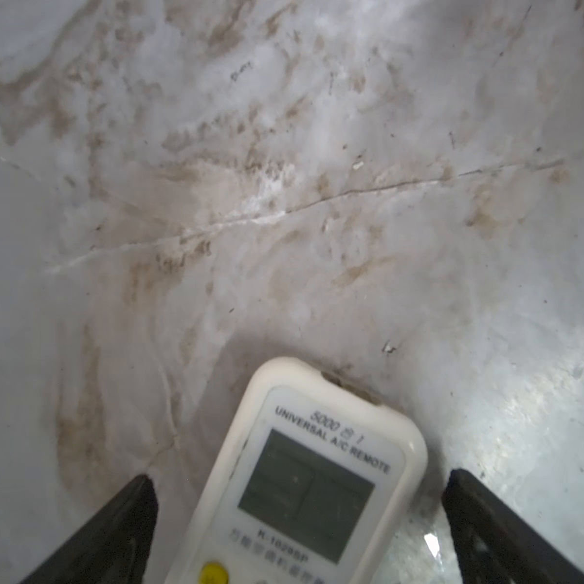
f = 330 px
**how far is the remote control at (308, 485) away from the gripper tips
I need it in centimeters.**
1.0 centimeters

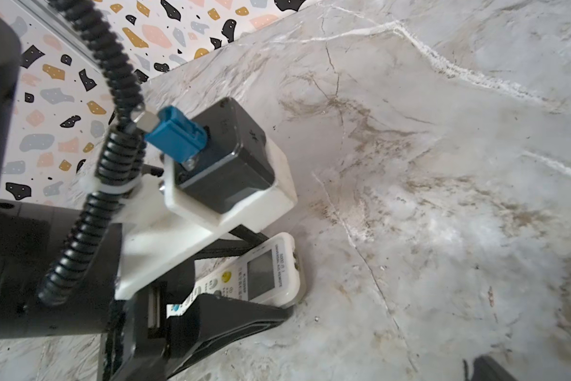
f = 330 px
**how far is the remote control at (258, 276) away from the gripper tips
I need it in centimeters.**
14.0 centimeters

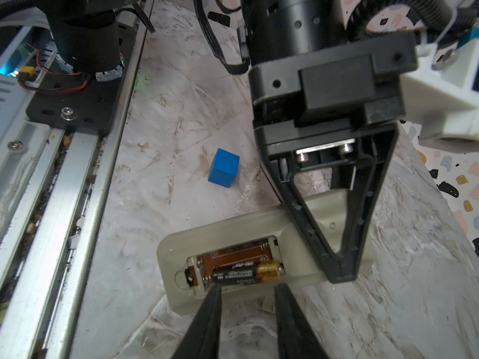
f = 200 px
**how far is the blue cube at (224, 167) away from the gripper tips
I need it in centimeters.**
16.5 centimeters

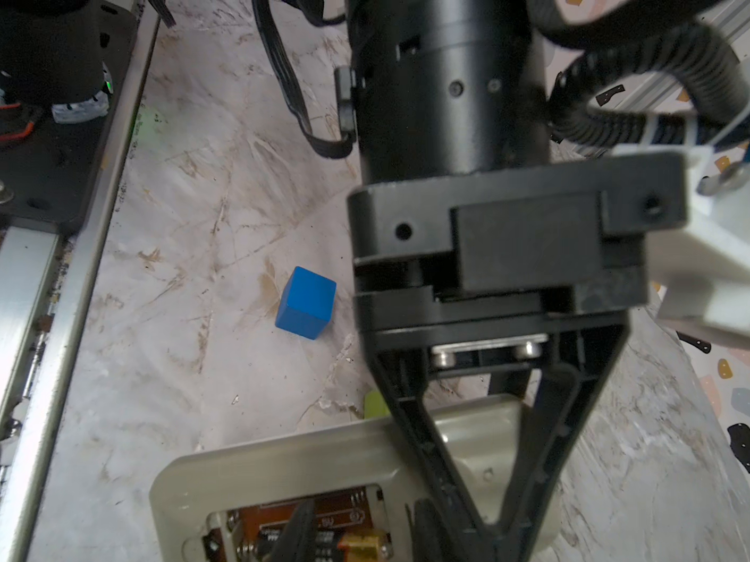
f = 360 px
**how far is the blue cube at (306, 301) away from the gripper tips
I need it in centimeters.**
14.9 centimeters

